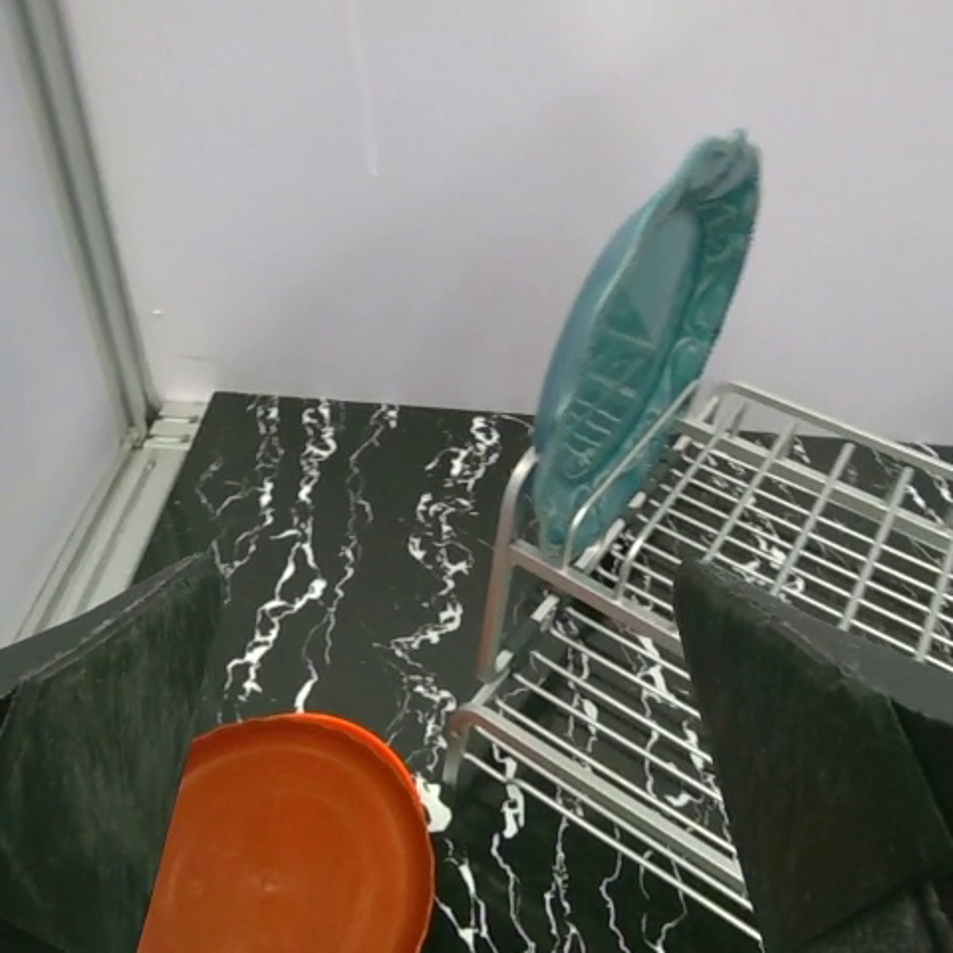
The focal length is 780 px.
If you push the teal scalloped plate @ (x=648, y=340) toward the centre of the photo, on which side of it are you, left or right? Answer in JSON.
Answer:
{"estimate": "right"}
Where would the teal scalloped plate @ (x=648, y=340) land, bottom or top, once the image is given a quarter-turn clockwise? Answer in JSON.
Answer:
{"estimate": "bottom"}
